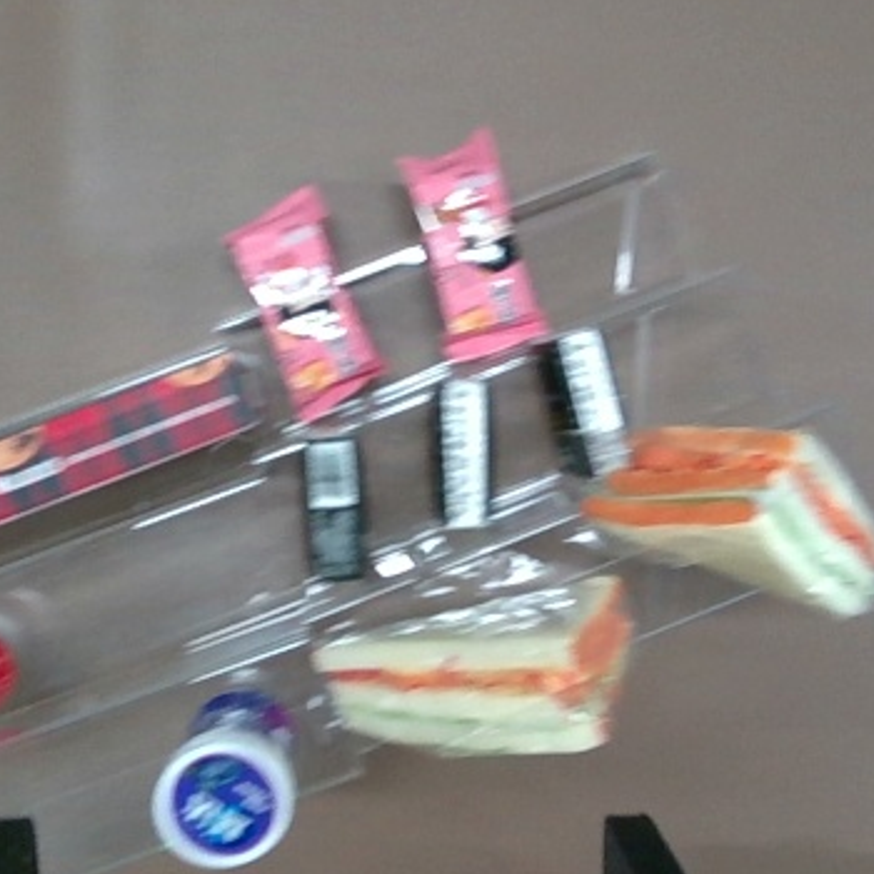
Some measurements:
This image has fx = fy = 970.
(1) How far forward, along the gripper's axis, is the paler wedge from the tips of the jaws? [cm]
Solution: 24
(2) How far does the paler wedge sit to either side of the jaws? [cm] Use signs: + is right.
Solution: +5
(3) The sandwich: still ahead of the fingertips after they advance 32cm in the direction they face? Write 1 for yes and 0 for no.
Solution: 0
